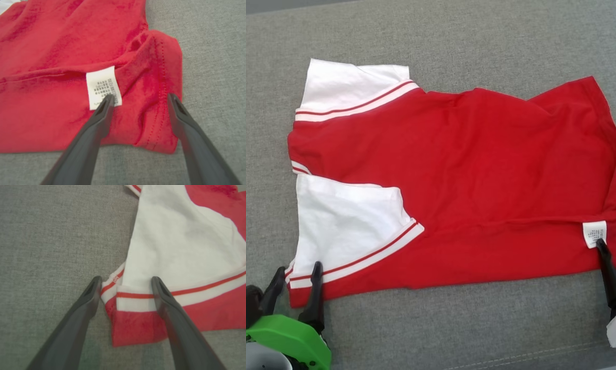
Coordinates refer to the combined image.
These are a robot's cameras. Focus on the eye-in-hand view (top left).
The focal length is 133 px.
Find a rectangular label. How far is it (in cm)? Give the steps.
Location: (100, 85)
Endpoints: (88, 90), (118, 85)
Size in pixels = sqrt((118 - 88)**2 + (90 - 85)**2) = 30 px
Real size ~ 2.6 cm
Distance from the camera = focal length * real size / size in pixels = 133 * 2.6 / 30 = 11.5 cm
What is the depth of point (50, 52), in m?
0.142
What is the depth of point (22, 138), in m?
0.112
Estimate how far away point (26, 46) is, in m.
0.167
